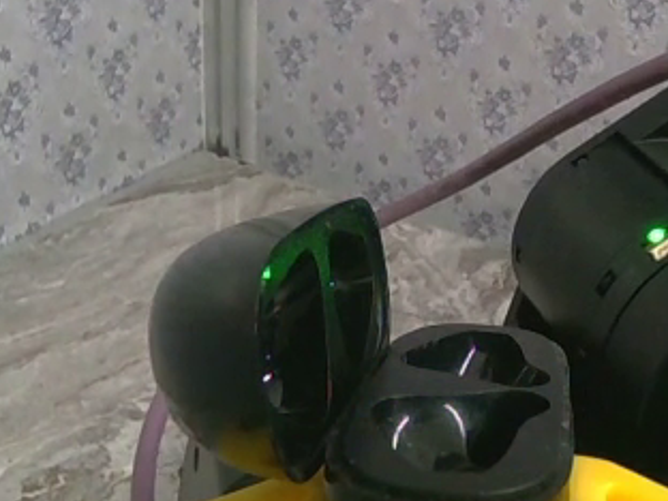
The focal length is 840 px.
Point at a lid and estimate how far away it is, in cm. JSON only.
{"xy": [268, 324], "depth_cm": 6.8}
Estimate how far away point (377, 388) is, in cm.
7.8
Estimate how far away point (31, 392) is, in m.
0.534
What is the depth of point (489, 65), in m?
0.790
